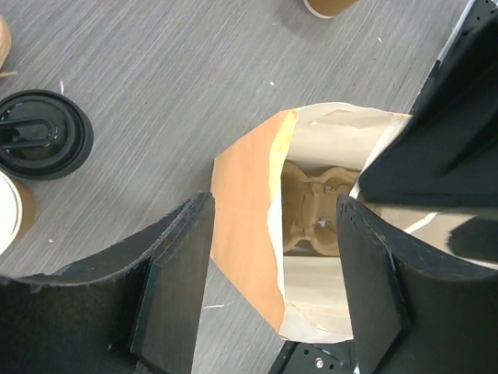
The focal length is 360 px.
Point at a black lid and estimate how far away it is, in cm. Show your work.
Pixel: (39, 132)
Opposite edges: (39, 90), (39, 178)
Apparent size = 178 - 90 = 88 px
Actual size ≈ 8.8 cm
Distance = focal length * actual size / apparent size = 360 * 8.8 / 88 = 36.0 cm
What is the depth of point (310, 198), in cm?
39.7
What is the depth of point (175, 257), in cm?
9.3
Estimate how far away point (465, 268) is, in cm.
7.1
